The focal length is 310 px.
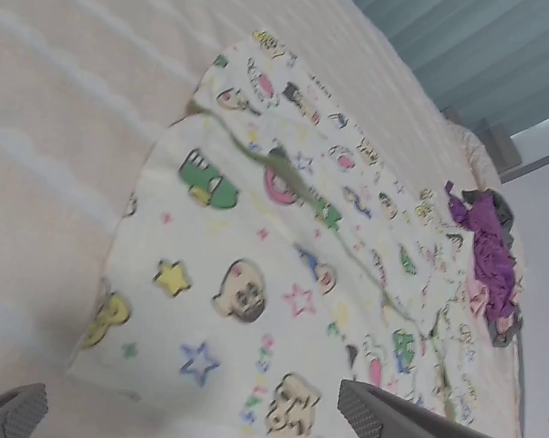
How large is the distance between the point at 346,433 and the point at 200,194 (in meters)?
0.23

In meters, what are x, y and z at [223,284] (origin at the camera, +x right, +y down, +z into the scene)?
(-0.030, 0.040, 0.188)

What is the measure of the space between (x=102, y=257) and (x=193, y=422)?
10.8cm

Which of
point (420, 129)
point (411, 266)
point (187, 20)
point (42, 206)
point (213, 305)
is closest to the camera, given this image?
point (42, 206)

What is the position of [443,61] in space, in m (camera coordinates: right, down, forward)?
(0.894, -0.791, 1.482)

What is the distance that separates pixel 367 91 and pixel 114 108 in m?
0.56

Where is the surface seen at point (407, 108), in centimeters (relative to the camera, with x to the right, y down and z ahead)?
(37.7, -30.2, 84.9)

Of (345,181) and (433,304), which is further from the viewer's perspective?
(433,304)

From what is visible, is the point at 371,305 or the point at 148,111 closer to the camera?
the point at 148,111

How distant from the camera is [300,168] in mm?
317

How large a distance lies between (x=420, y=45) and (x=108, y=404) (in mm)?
1824

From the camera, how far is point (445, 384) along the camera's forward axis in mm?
380

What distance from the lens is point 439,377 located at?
0.38 meters

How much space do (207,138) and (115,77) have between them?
0.271ft

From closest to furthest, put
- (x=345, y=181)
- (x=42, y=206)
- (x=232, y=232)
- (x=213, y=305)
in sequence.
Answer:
(x=42, y=206)
(x=213, y=305)
(x=232, y=232)
(x=345, y=181)

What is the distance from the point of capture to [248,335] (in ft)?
0.63

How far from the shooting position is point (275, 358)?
7.98 inches

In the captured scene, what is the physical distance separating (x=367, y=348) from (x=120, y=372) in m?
0.23

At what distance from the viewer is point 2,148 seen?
0.12 metres

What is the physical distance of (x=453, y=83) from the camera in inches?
61.87

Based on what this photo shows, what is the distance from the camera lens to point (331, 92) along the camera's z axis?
1.546ft

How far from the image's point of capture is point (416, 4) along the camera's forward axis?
1.29 meters
